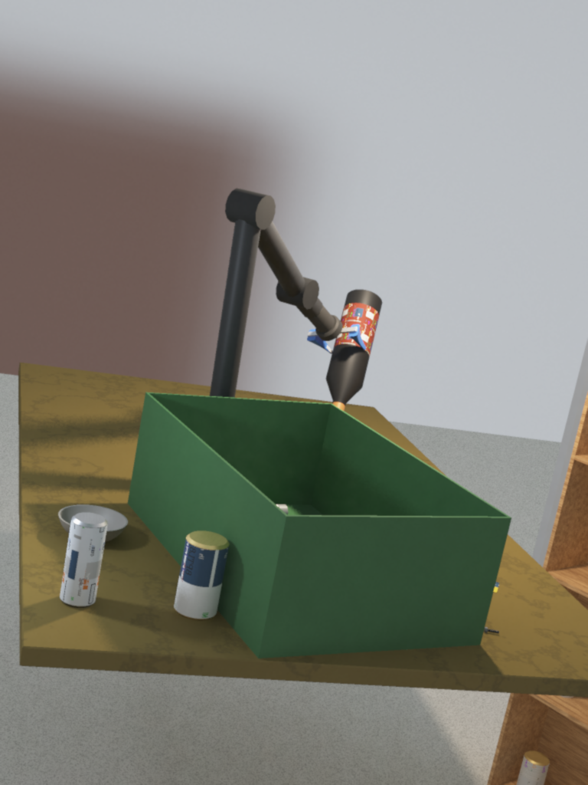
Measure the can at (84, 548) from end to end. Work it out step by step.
Actual size ≈ 14.1 cm
Edges: (76, 607), (90, 512)
Size in pixels = √((90 − 76)² + (607 − 512)²) = 96 px
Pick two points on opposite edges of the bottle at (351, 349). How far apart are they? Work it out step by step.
Actual size ≈ 8.7 cm
Edges: (334, 345), (370, 354)
Size in pixels = √((370 − 334)² + (354 − 345)²) = 37 px
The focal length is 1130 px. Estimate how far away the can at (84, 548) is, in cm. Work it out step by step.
Distance from the camera = focal length × actual size ÷ size in pixels = 1130 × 14.1 ÷ 96 = 166.0 cm
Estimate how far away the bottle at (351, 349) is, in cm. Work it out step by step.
Distance from the camera = focal length × actual size ÷ size in pixels = 1130 × 8.7 ÷ 37 = 265.7 cm
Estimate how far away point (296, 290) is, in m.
2.424
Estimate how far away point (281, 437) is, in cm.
224.3
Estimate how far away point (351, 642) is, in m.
1.698
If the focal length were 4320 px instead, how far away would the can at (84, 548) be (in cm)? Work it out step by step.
Distance from the camera = focal length × actual size ÷ size in pixels = 4320 × 14.1 ÷ 96 = 634.5 cm
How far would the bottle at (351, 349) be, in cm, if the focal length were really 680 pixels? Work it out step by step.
Distance from the camera = focal length × actual size ÷ size in pixels = 680 × 8.7 ÷ 37 = 159.9 cm
